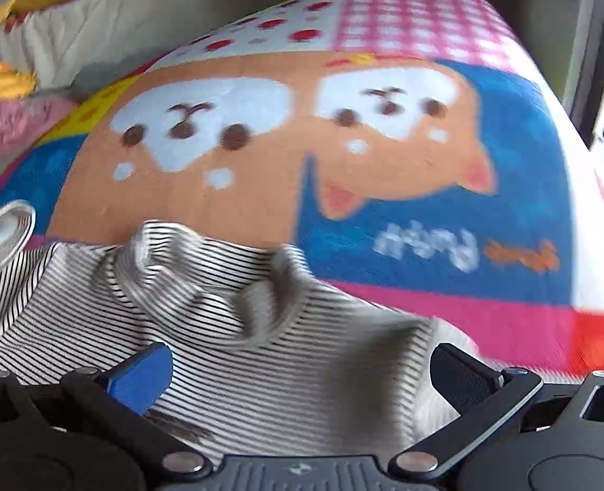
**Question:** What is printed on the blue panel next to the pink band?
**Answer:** A cartoon dog and lettering

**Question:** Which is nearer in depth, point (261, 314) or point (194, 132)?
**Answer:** Point (261, 314).

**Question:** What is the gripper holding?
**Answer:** Nothing, its jaws are open

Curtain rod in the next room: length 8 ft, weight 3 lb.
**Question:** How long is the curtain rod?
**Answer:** 8 ft

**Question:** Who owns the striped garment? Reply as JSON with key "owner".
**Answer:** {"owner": "can't tell from the photo"}

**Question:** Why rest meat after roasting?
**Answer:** Resting helps the meat keep its juices when it is cut.

